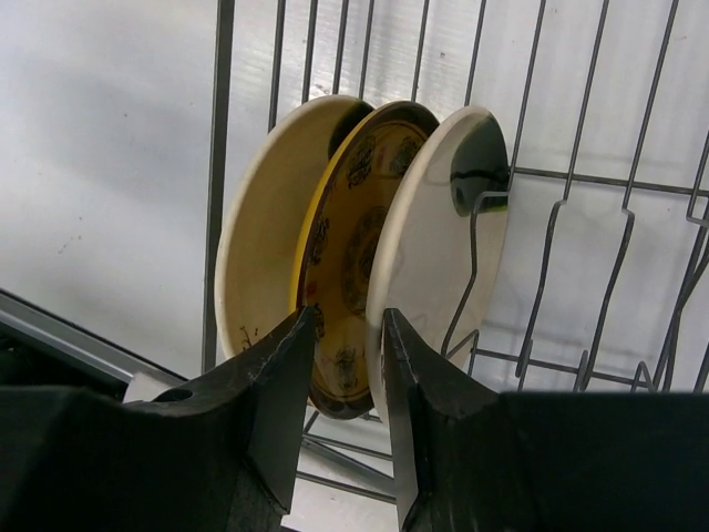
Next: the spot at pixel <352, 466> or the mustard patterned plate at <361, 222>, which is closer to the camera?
The mustard patterned plate at <361, 222>.
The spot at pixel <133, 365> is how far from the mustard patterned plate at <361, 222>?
10.5 inches.
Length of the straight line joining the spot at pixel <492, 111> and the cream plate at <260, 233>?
6.5 inches.
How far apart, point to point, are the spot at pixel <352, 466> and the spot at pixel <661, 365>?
8.5 inches.
